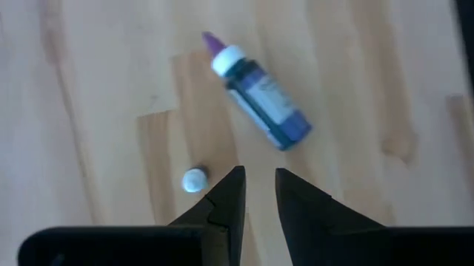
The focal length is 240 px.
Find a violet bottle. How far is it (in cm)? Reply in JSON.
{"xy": [258, 93], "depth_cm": 19.0}
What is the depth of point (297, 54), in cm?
22.5
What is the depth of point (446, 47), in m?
0.228
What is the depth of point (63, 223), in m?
0.222
